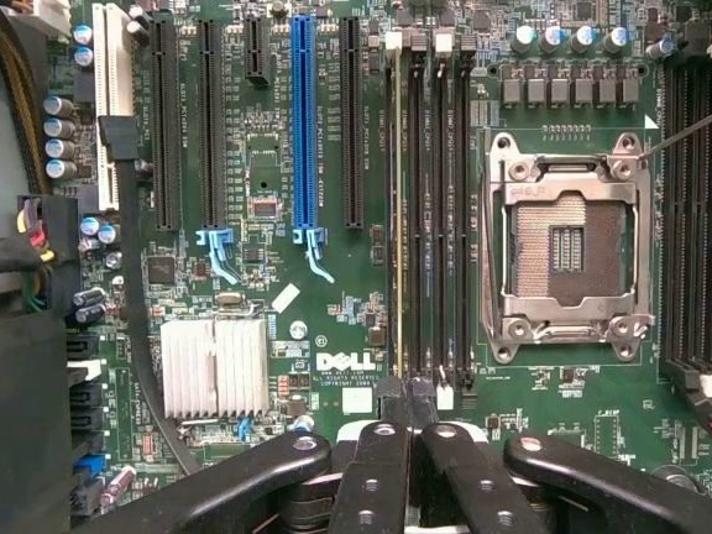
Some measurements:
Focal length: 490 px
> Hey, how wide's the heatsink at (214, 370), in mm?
Close to 45 millimetres.
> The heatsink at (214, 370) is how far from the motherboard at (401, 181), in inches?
4.6 inches
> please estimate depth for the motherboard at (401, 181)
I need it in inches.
Roughly 8.5 inches from the viewpoint.
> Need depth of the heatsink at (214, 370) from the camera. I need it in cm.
The heatsink at (214, 370) sits about 21.5 centimetres away.
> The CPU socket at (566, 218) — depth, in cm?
About 21.7 centimetres.
